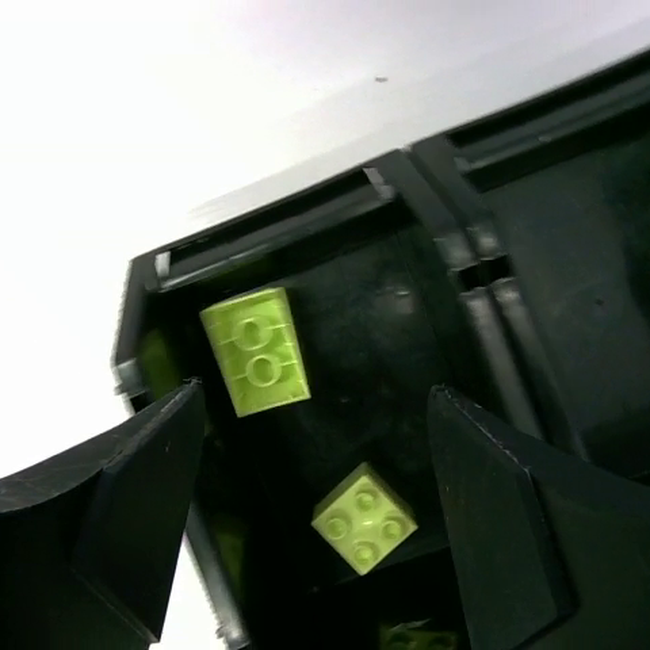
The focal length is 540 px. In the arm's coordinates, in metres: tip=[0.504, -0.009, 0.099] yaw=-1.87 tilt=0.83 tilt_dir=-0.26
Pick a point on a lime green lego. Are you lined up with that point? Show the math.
Lime green lego: pixel (251, 328)
Where the gripper would land if lowered vertically: (327, 363)
Offset right in the picture ~ -0.030 m
Offset up in the picture ~ 0.017 m
Picture right, in the arm's axes = (cos(yaw), sin(yaw)) = (cos(-1.87), sin(-1.87)) = (-0.295, -0.956)
Picture up, in the arm's axes = (-sin(yaw), cos(yaw)) = (0.956, -0.295)
Move = offset right * picture right + offset up * picture up = -0.030 * (-0.295, -0.956) + 0.017 * (0.956, -0.295) = (0.025, 0.024) m
Target = tip + move = (0.504, -0.009) + (0.025, 0.024) = (0.529, 0.015) m
Length of the move = sqrt(0.025**2 + 0.024**2) = 0.035 m
Lined up (within 0.02 m)? 0.035 >= 0.02, so no
